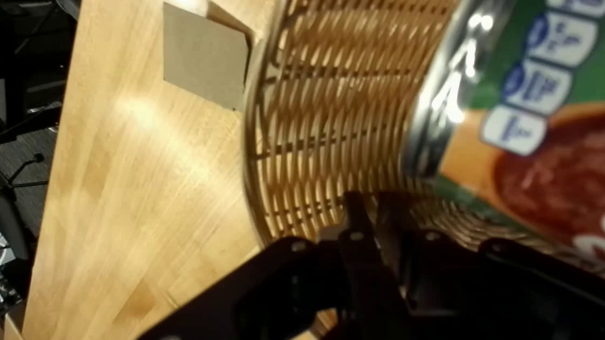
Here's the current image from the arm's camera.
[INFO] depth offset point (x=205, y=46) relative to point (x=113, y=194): -12.9 cm
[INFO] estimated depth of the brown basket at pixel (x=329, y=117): 15.0 cm
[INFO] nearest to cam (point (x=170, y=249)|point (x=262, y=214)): point (x=262, y=214)
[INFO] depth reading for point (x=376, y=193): 17.2 cm
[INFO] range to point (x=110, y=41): 26.6 cm
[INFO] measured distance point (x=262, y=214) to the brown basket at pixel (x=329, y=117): 4.4 cm
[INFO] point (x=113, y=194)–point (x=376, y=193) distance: 26.2 cm
